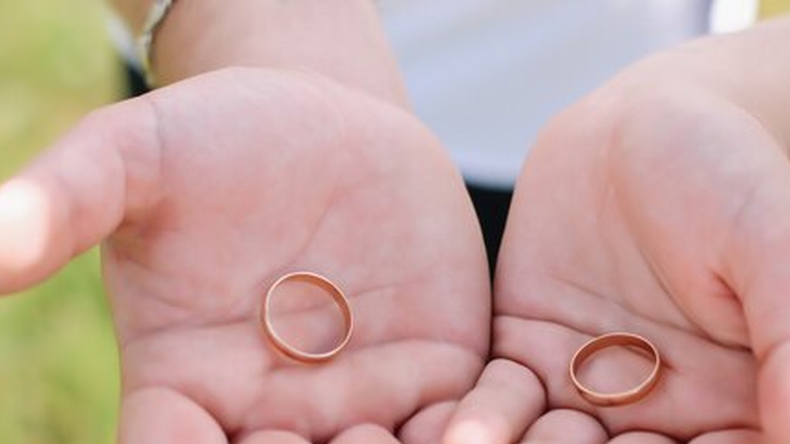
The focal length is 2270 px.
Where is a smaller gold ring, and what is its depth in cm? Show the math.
Pixel: (328, 291)
Edge pixels: (262, 306), (352, 327)
Size in the image = sqrt((352 - 262)^2 + (327 - 306)^2) = 92 px
True size: about 2.0 cm
Depth = focal length * true size / size in the image = 2270 * 2.0 / 92 = 49.3 cm
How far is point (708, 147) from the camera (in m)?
0.485
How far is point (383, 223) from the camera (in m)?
0.519
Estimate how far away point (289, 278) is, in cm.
50.3
